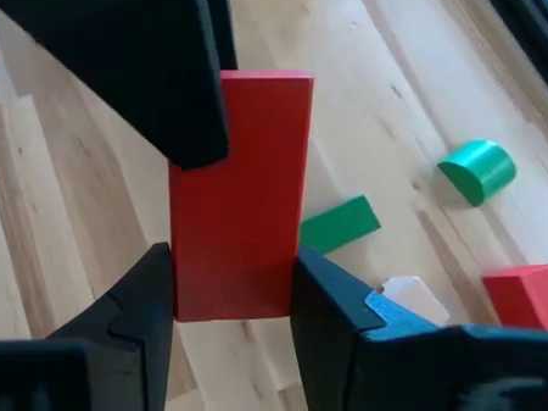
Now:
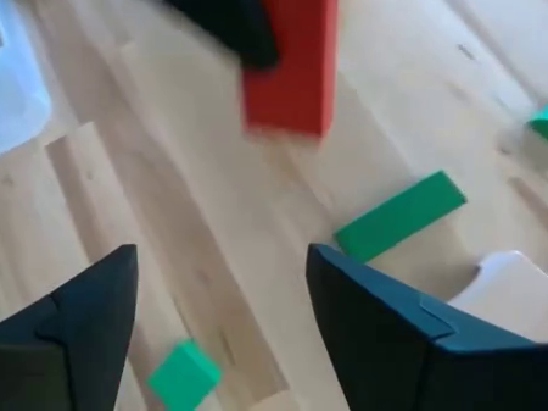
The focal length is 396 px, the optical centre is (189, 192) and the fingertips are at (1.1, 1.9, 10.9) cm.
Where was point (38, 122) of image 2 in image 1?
out of view
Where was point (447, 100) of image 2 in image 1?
[376, 133]
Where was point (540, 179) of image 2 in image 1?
[441, 216]
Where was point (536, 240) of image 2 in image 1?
[433, 270]
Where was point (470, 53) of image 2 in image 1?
[400, 94]
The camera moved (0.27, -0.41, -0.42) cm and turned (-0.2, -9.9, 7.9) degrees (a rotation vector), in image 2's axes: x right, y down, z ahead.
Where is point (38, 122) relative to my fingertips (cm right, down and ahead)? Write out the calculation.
In image 1: out of view, so can't triangulate
Depth ~ 31.1 cm
Right of the camera = (x - centre x) * depth / focal length = (38 - 189) * 31.1 / 396 = -11.9 cm
Down from the camera = (y - centre y) * depth / focal length = (122 - 192) * 31.1 / 396 = -5.5 cm
From the fingertips = (right, down, depth) - fingertips = (-11.9, -5.5, 31.1) - (1.1, 1.9, 10.9) = (-13.0, -7.4, 20.2) cm
Between the fingers? no
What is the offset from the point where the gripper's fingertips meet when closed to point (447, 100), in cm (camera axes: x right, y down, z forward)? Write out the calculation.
In image 1: (376, 133)
Lens distortion: small
Without the rotation = (376, 133) rotated by (0.2, 9.9, -7.9) degrees = (456, 93)
Parallax in x = 456 - 447 = 9 px, too small to triangulate
Depth ~ 26.3 cm
Right of the camera ~ 17.3 cm
Down from the camera ~ -6.1 cm
From the fingertips = (right, down, depth) - fingertips = (17.3, -6.1, 26.3) - (1.1, 1.9, 10.9) = (16.2, -8.0, 15.4) cm
Between the fingers? no
